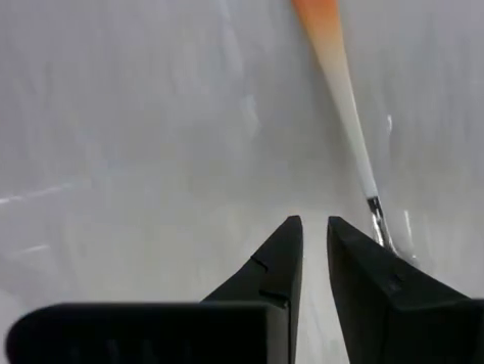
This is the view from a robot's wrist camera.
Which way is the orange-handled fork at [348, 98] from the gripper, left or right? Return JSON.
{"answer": "right"}
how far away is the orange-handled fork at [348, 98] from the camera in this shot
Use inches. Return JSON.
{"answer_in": 5.0}
